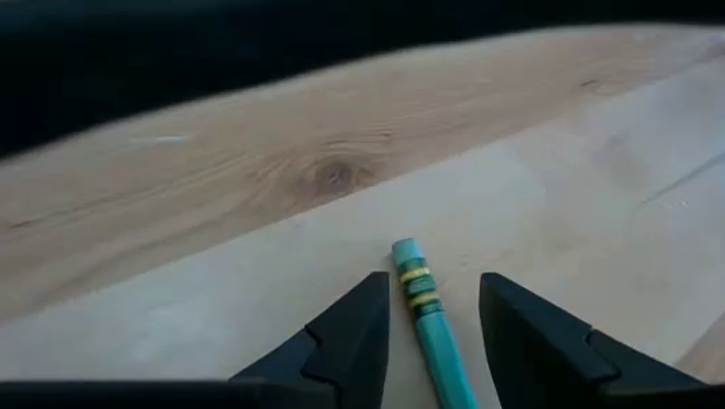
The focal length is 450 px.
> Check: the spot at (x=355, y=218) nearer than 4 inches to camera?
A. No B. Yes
A
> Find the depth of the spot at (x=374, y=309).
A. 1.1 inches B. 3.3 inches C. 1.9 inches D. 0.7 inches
B
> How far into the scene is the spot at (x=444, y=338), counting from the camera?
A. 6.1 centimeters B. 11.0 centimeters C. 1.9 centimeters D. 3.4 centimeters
B
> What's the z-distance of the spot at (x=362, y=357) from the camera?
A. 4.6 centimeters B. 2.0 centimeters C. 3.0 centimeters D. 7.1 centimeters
D
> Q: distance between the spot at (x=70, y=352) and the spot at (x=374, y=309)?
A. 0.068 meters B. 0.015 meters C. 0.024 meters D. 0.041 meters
A
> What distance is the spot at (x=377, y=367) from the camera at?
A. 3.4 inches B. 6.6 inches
A
